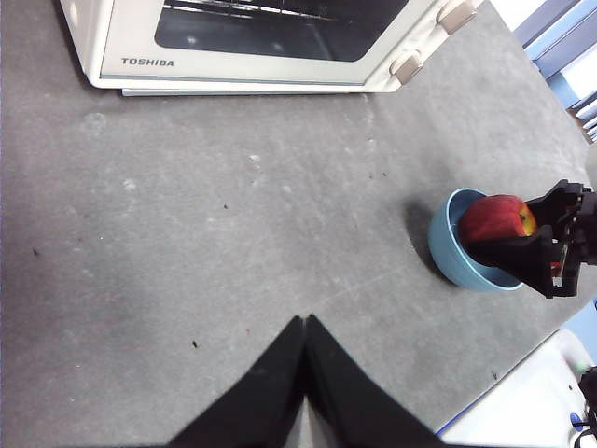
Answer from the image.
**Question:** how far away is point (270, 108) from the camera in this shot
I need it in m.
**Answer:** The depth is 0.461 meters.

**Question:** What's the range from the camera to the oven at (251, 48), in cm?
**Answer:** Somewhere near 37.2 centimeters.

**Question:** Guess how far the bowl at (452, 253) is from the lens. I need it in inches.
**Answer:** 16.8 inches from the camera.

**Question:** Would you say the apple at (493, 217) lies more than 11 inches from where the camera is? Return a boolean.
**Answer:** true

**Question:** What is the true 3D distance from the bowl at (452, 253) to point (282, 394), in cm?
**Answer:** About 37.6 centimeters, straight-line.

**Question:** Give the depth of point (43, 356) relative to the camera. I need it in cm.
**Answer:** It's 26.5 centimeters away.

